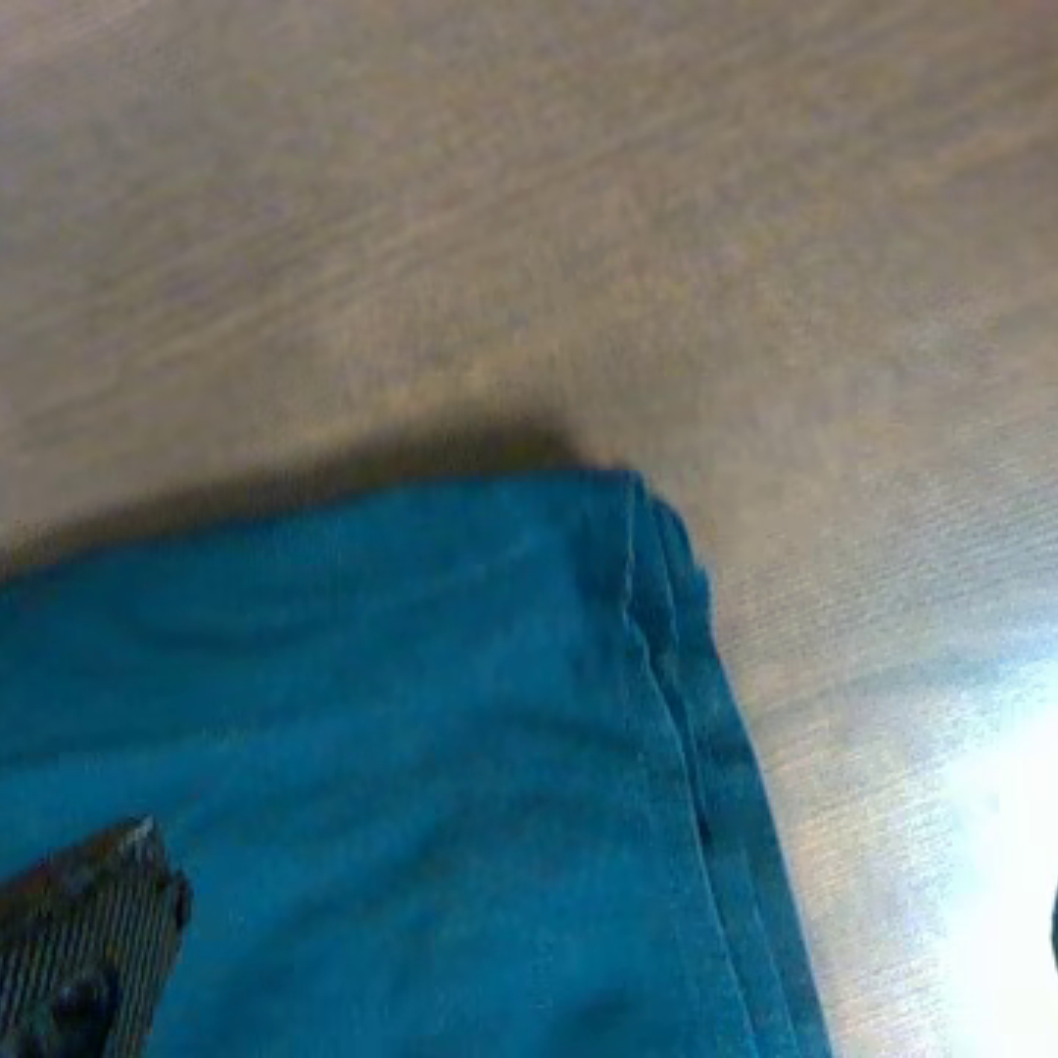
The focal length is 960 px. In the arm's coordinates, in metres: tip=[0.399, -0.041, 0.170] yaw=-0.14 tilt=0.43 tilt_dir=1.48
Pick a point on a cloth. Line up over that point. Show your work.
Cloth: pixel (392, 686)
Going straight down, the gripper lands at: (630, 652)
Gap right in the picture ≈ -0.068 m
Gap up in the picture ≈ -0.011 m
Picture right, in the arm's axes = (cos(yaw), sin(yaw)) = (cos(-0.14), sin(-0.14)) = (0.990, -0.140)
Picture up, in the arm's axes = (-sin(yaw), cos(yaw)) = (0.140, 0.990)
Move = gap right × picture right + gap up × picture up = -0.068 × (0.990, -0.140) + (-0.011) × (0.140, 0.990) = (-0.069, -0.001) m
New position = tip + move = (0.399, -0.041) + (-0.069, -0.001) = (0.330, -0.042) m
Distance to move = √((-0.069)² + (-0.001)²) = 0.069 m
Lined up before the move (within 0.02 m)? 0.069 ≥ 0.02, so no
